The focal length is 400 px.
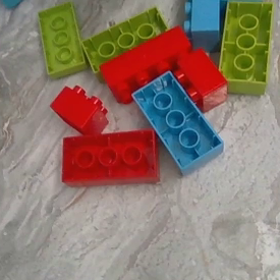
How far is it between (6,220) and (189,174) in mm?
136

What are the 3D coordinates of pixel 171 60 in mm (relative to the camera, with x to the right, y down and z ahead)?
(22, -55, 277)

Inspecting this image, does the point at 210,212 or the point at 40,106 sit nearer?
the point at 210,212

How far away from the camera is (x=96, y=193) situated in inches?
11.21

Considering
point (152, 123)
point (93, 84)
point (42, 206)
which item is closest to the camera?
point (152, 123)

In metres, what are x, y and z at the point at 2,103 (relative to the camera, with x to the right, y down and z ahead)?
(-0.114, -0.030, 0.321)

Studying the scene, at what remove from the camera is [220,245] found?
0.261m

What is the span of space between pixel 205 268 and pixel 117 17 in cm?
20.2

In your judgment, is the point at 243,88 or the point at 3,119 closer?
the point at 243,88

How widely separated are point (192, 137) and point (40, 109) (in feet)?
0.403

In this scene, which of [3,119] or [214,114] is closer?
[214,114]

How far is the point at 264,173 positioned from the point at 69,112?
0.135m

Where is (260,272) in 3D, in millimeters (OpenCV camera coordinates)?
(71, 79, 253)

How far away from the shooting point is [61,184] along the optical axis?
0.954ft

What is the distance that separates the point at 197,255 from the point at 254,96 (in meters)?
0.115

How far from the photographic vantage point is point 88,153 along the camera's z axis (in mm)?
273

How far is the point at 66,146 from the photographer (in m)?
0.276

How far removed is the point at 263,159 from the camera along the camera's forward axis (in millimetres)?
272

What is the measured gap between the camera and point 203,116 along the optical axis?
26.2 cm

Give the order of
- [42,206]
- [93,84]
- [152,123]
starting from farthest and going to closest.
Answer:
[93,84] → [42,206] → [152,123]

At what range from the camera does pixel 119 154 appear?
10.65 inches

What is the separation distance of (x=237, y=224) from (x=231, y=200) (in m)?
0.015

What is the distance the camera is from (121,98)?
0.288 m
